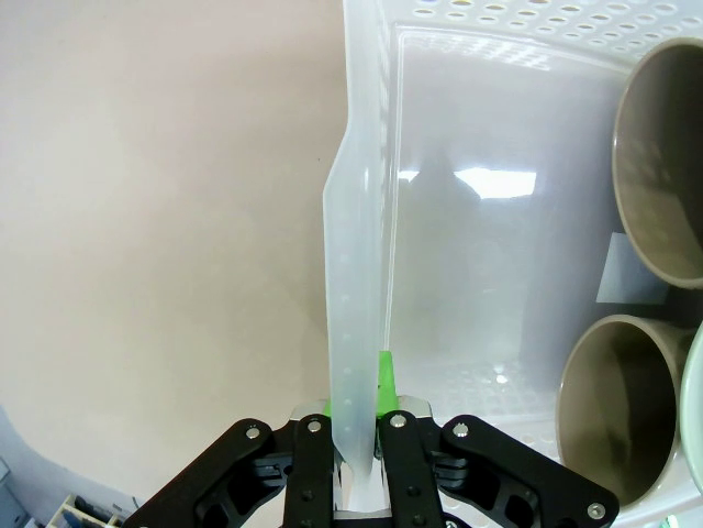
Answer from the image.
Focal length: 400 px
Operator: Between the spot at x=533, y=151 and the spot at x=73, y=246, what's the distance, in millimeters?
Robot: I get 265 millimetres.
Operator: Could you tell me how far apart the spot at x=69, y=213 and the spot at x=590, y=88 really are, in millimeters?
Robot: Somewhere around 293 millimetres.
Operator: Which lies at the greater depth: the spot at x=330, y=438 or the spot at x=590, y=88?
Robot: The spot at x=590, y=88, I'd say.
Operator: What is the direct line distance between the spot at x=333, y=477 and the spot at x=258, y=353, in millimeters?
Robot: That's roughly 139 millimetres.
